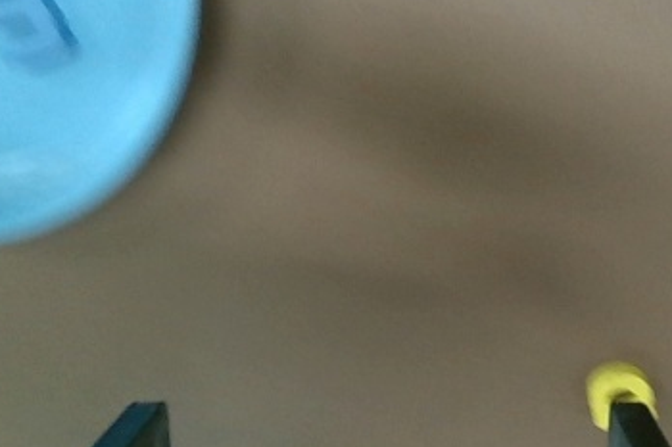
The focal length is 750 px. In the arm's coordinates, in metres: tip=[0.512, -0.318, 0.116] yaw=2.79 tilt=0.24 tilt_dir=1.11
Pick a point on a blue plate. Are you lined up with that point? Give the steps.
Blue plate: at (6, 37)
Where the gripper would land: (418, 191)
Gap right in the image ≈ -0.142 m
Gap up in the image ≈ 0.064 m
Image right, in the arm's axes = (cos(yaw), sin(yaw)) = (cos(2.79), sin(2.79)) = (-0.939, 0.344)
Image up, in the arm's axes = (-sin(yaw), cos(yaw)) = (-0.344, -0.939)
Move = gap right × image right + gap up × image up = -0.142 × (-0.939, 0.344) + 0.064 × (-0.344, -0.939) = (0.111, -0.109) m
New position = tip + move = (0.512, -0.318) + (0.111, -0.109) = (0.623, -0.427) m
Length of the move = √(0.111² + (-0.109)²) = 0.156 m
Lined up (within 0.02 m)? 0.156 ≥ 0.02, so no
